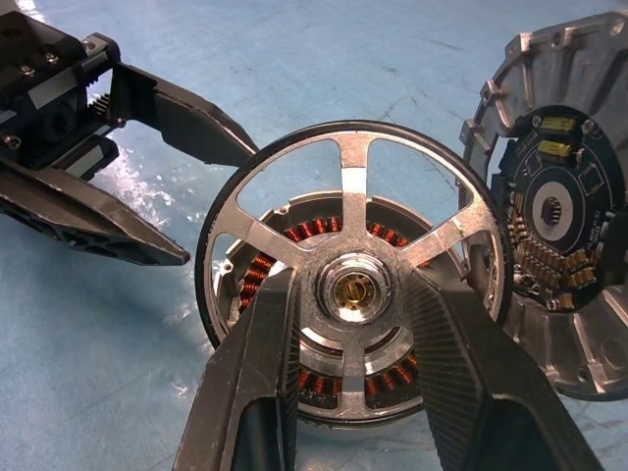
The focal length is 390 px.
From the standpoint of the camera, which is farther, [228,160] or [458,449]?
[228,160]

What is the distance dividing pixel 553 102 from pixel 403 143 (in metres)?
0.045

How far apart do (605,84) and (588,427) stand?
0.132 metres

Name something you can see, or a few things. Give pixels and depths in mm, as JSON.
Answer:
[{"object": "spoked rotor", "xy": [352, 288], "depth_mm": 99}]

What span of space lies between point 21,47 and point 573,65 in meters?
0.168

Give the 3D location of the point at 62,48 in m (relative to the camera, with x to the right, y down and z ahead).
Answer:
(-0.088, -0.067, 0.135)

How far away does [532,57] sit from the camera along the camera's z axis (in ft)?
0.339

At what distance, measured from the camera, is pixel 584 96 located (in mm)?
93

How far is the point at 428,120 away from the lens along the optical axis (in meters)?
0.266

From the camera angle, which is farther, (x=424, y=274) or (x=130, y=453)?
(x=130, y=453)

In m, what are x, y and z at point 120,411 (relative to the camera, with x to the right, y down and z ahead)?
(-0.076, 0.070, 0.154)

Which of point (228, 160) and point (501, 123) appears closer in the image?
point (501, 123)

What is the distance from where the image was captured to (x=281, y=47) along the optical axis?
0.322m

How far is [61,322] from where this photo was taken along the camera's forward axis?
0.176 metres

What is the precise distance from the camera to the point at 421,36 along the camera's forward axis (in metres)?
0.336

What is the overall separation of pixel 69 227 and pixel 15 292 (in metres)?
0.097

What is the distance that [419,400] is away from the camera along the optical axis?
0.355 ft

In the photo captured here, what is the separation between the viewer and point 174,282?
187mm
